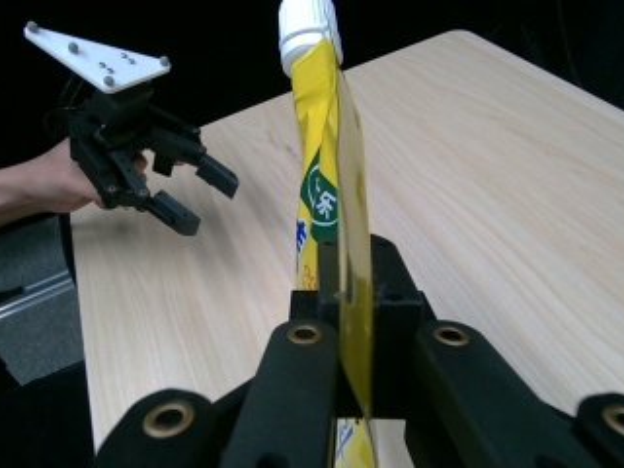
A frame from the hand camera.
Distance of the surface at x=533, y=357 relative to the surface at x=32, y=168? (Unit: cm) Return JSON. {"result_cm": 44.6}
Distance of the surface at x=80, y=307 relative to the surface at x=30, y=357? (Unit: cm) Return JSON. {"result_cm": 98.3}
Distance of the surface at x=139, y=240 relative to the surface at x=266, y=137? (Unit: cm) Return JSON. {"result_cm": 19.8}
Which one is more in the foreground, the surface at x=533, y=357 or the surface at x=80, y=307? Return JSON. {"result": "surface at x=533, y=357"}
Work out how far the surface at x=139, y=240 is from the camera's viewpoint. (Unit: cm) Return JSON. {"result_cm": 44.5}
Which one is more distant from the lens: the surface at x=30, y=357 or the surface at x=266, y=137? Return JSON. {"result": "surface at x=30, y=357"}
